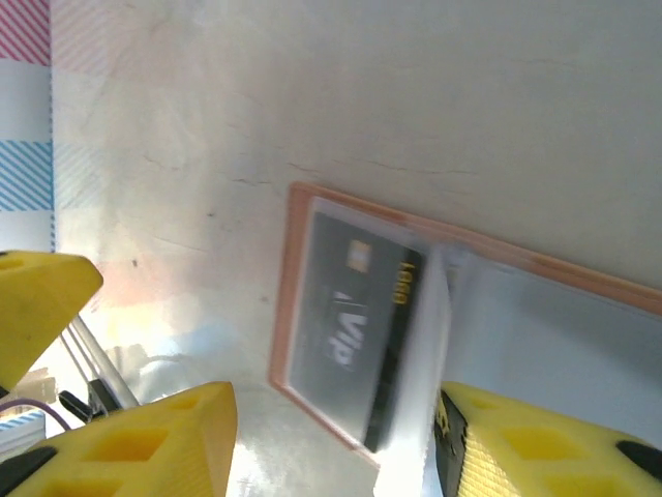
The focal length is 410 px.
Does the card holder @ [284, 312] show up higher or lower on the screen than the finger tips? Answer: higher
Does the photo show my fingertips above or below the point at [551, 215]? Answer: below
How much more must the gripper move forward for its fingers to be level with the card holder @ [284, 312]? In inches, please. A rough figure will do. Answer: 4 inches
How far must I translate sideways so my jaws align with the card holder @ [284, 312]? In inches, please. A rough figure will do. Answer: 1 inch left
